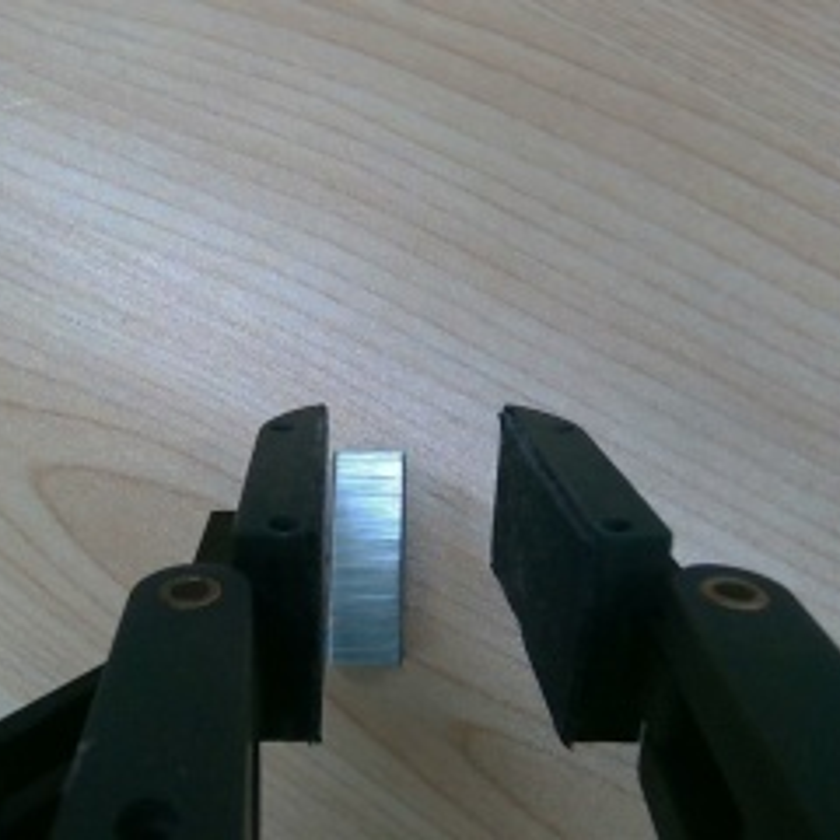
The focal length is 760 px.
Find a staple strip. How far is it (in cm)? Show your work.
Pixel: (365, 558)
Edges: (365, 453), (365, 663)
Span in pixels = 663 − 453 = 210 px
True span ≈ 3.5 cm
Distance from the camera = focal length × true span ÷ span in pixels = 760 × 3.5 ÷ 210 = 12.7 cm
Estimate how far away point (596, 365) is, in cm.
14.0
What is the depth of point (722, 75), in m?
0.151
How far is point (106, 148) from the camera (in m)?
0.153
